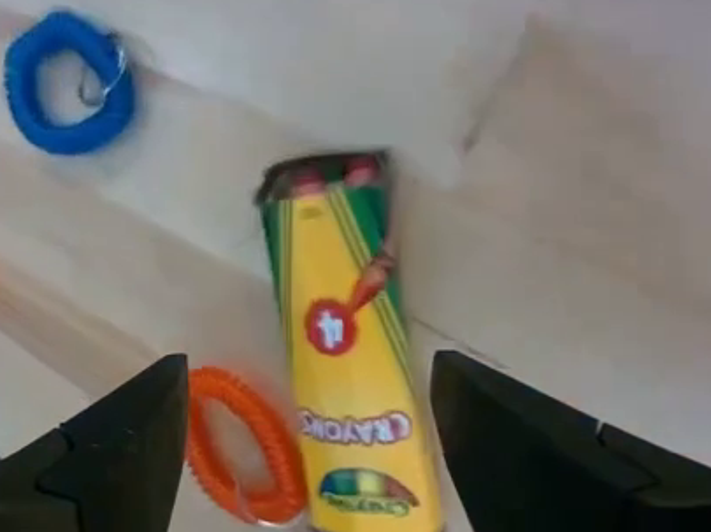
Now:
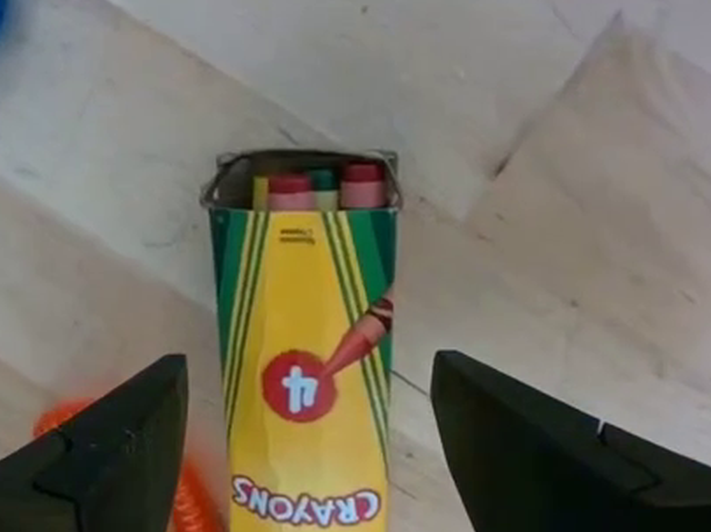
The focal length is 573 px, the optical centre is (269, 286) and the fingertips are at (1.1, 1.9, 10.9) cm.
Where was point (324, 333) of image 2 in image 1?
[340, 283]
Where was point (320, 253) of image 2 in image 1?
[329, 222]
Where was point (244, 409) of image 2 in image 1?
[297, 352]
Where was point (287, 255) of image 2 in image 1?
[307, 228]
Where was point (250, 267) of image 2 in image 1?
[286, 243]
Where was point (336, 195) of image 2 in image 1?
[342, 183]
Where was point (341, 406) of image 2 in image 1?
[362, 339]
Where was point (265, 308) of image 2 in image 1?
[298, 270]
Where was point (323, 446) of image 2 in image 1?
[354, 374]
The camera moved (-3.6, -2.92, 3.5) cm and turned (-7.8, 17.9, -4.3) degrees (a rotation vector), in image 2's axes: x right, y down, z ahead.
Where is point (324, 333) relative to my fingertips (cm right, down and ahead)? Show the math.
Match in image 1: (340, 283)
Lens distortion: small
With the camera's turn undone = (340, 283) rotated by (7.8, -17.9, 4.3) degrees = (162, 202)
Parallax in x = 162 - 324 = -162 px
Pixels from centre = 162 - 269 = -107 px
Depth = (focal length × move right - pixels from centre × move ahead) / parallax = (573 × (-3.6) - (-107) × 3.5) / (-162) = (-2062.8 - (-374.5)) / (-162) = -1688.3 / (-162) = 10.4 cm
Right of the camera = (x - centre x) × depth / focal length = (324 - 269) × 10.4 / 573 = 1.0 cm
Down from the camera = (y - centre y) × depth / focal length = (333 - 286) × 10.4 / 573 = 0.9 cm
Offset = (right, down, depth) - fingertips = (1.0, 0.9, 10.4) - (1.1, 1.9, 10.9) = (-0.1, -1.0, -0.5) cm
Would the fingertips close on that exact spot? maybe
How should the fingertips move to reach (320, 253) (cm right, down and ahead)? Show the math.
Match in image 1: (329, 222)
Lens distortion: small
With the camera's turn undone = (329, 222) rotated by (7.8, -17.9, 4.3) degrees = (155, 137)
Parallax in x = 155 - 320 = -165 px
Pixels from centre = 155 - 269 = -114 px
Depth = (focal length × move right - pixels from centre × move ahead) / parallax = (573 × (-3.6) - (-114) × 3.5) / (-165) = (-2062.8 - (-399)) / (-165) = -1663.8 / (-165) = 10.1 cm
Right of the camera = (x - centre x) × depth / focal length = (320 - 269) × 10.1 / 573 = 0.9 cm
Down from the camera = (y - centre y) × depth / focal length = (253 - 286) × 10.1 / 573 = -0.6 cm
Offset = (right, down, depth) - fingertips = (0.9, -0.6, 10.1) - (1.1, 1.9, 10.9) = (-0.2, -2.5, -0.8) cm
Would the fingertips close on that exact spot? no
